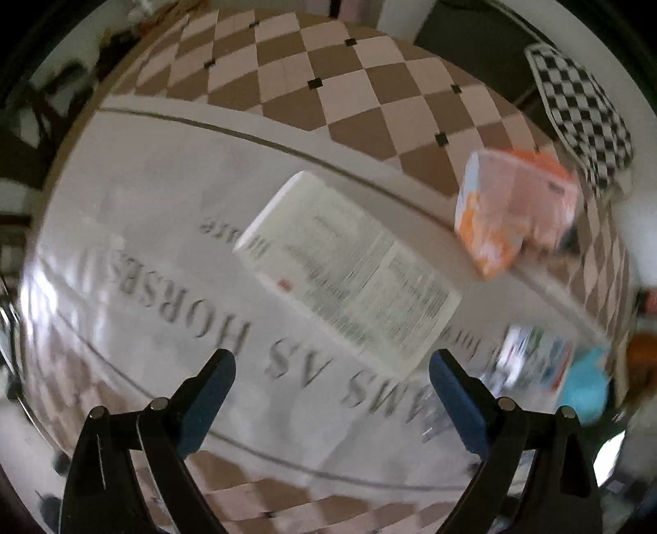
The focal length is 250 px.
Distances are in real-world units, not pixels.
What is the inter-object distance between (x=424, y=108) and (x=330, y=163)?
131 millimetres

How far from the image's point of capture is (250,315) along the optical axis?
0.166 m

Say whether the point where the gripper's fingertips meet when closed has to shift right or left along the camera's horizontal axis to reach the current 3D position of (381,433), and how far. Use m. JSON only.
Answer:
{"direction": "right", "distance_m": 0.043}

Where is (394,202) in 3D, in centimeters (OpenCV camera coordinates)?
(5.1, -5.8, 17.9)

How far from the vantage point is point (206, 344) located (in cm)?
16.1

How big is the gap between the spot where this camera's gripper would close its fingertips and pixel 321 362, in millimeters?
44

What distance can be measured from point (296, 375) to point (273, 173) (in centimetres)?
15.0

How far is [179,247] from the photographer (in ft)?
0.540

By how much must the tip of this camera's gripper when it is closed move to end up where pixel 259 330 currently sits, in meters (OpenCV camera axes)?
(-0.048, 0.002, 0.035)

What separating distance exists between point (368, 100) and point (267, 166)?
0.118 meters

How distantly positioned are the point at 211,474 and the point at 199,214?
229mm

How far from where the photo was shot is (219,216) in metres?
0.169

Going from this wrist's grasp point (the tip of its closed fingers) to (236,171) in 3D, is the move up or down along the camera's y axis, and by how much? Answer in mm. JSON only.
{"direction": "up", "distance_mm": 119}

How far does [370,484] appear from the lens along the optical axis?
0.541ft

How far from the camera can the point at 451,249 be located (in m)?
0.182

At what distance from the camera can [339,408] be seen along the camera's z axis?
0.166 metres

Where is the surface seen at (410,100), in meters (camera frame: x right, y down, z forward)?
(0.084, -0.180, 0.195)

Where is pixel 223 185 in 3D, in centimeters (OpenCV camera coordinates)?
(-8.1, -7.3, 17.2)

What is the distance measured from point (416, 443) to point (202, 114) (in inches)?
13.73

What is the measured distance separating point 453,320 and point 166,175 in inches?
10.63

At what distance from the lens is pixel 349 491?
162mm

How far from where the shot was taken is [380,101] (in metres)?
0.189
